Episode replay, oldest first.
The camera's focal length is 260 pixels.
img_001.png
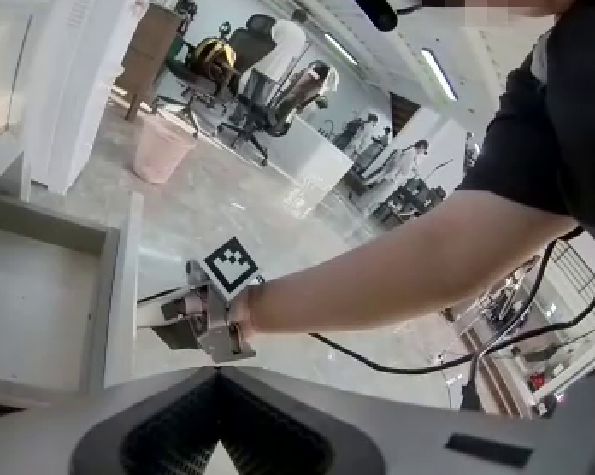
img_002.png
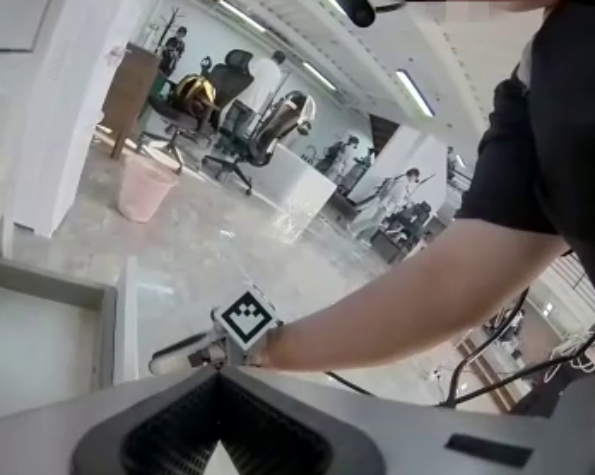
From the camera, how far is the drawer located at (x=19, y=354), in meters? 0.20
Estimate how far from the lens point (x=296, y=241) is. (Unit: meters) 2.52
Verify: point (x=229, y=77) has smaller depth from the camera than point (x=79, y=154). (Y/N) N
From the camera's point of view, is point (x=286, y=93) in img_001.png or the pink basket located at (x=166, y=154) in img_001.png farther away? point (x=286, y=93) in img_001.png
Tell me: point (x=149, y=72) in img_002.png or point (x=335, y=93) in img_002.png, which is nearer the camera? point (x=149, y=72) in img_002.png
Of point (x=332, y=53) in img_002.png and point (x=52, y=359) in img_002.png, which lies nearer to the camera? point (x=52, y=359) in img_002.png
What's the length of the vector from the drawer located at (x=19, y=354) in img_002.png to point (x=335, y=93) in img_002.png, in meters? 7.43
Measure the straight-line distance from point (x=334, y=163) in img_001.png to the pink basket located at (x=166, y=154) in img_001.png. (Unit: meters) 2.92
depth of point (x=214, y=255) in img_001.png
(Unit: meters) 0.29
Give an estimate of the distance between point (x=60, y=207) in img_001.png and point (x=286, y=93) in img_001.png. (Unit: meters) 2.31
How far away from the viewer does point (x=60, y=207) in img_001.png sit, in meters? 0.63
